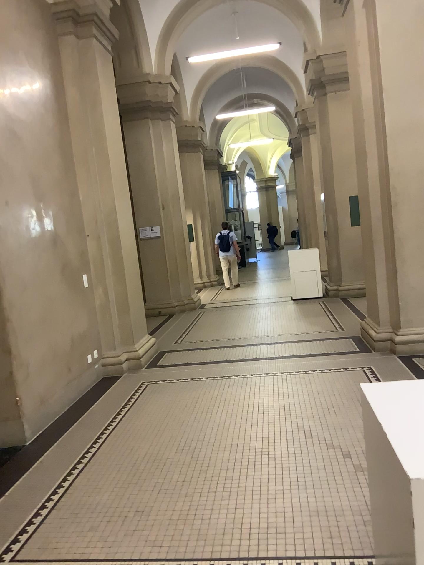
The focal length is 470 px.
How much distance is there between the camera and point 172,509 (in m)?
2.67

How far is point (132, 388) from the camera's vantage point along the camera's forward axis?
4930 mm

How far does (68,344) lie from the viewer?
481 cm

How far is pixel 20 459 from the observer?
3.56m

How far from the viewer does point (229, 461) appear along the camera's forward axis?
10.3 feet

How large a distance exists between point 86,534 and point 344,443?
5.71ft

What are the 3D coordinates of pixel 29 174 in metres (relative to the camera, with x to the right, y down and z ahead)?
(-1.67, -0.93, 4.29)

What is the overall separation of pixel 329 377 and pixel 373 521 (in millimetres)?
3127

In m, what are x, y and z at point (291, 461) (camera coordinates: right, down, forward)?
(0.52, 1.20, 3.06)

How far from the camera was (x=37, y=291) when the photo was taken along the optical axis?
4277 mm

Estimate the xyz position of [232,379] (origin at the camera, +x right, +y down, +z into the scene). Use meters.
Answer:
(0.22, 1.07, 4.87)

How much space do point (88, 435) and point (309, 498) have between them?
200 centimetres

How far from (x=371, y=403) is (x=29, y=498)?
2.47 metres

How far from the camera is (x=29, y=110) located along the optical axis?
4.44 meters

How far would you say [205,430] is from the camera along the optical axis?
12.1 feet

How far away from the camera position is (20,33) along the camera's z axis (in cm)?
433

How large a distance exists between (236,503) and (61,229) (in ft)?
11.0
